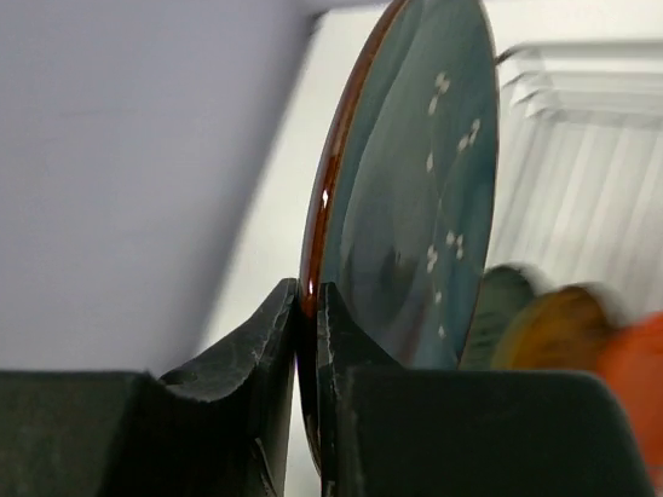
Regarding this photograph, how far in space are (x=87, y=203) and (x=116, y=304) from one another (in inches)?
5.93

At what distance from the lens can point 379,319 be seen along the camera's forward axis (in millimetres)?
170

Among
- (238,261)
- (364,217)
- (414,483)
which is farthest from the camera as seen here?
(238,261)

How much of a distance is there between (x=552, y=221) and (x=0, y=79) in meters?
0.61

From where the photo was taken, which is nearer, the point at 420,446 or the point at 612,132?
the point at 420,446

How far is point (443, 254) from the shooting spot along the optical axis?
0.673 feet

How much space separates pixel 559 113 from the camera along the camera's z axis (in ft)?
1.65

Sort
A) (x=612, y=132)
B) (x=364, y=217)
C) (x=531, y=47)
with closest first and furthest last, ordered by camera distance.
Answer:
1. (x=364, y=217)
2. (x=612, y=132)
3. (x=531, y=47)

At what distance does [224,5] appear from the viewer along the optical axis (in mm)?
666

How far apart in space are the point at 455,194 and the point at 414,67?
0.07 meters

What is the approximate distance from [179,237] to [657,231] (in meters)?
0.59

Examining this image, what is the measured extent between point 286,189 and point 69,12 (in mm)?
361

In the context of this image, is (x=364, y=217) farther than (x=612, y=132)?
No

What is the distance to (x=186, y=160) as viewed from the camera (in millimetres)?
686

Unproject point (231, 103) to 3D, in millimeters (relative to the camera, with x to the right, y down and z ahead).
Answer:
(-152, -222, 715)

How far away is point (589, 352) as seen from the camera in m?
0.34

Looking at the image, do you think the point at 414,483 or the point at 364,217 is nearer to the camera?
the point at 414,483

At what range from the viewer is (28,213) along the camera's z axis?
0.55 m

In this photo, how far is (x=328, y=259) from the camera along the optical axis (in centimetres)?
13.2

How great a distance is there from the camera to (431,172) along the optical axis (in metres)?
0.18

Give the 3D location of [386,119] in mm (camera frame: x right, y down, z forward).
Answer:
(17, -41, 148)

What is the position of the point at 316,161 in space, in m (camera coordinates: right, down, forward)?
(-0.023, -0.131, 0.712)

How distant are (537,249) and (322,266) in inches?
16.47
